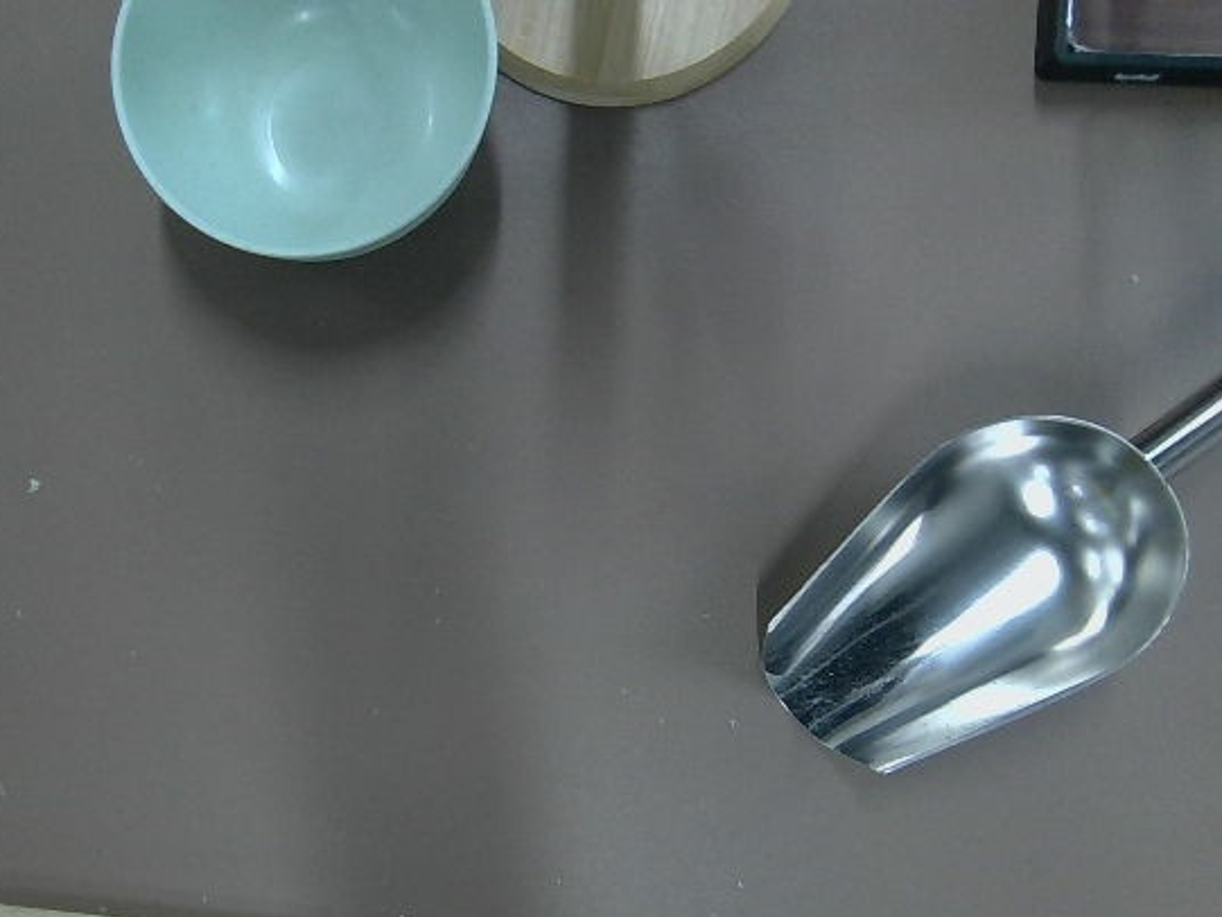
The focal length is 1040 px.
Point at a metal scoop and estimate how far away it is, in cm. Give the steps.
Location: (1017, 570)
Opposite edges: (957, 439), (1075, 689)
Apparent span = √((1075 - 957)² + (689 - 439)²) = 276 px
Physical span ≈ 9.5 cm
Depth = focal length · physical span / apparent span = 1040 · 9.5 / 276 = 35.8 cm
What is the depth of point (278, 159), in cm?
39.8
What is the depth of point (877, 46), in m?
0.392
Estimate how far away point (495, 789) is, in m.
0.406
